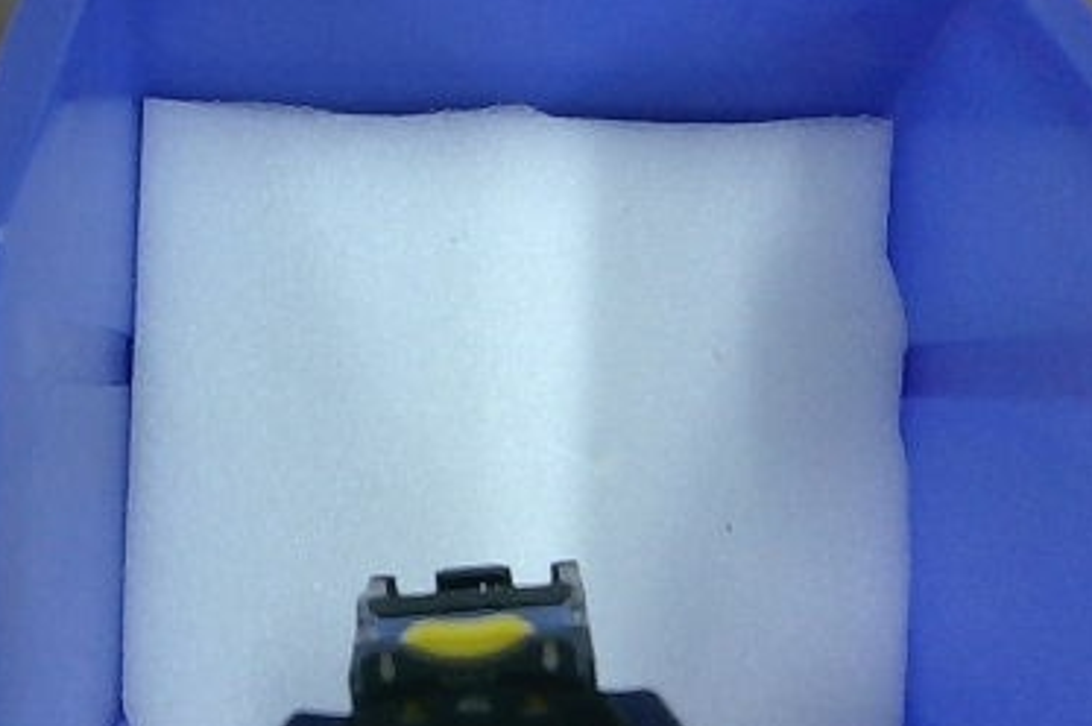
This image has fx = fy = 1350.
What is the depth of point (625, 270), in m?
0.30
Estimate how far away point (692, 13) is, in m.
0.28
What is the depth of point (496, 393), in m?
0.30
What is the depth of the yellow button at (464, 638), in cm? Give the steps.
True size ≈ 1.4 cm
Edge pixels: (405, 642), (531, 634)
Apparent size = √((531 - 405)² + (642 - 634)²) = 126 px
Distance = focal length · true size / apparent size = 1350 · 1.4 / 126 = 15.0 cm
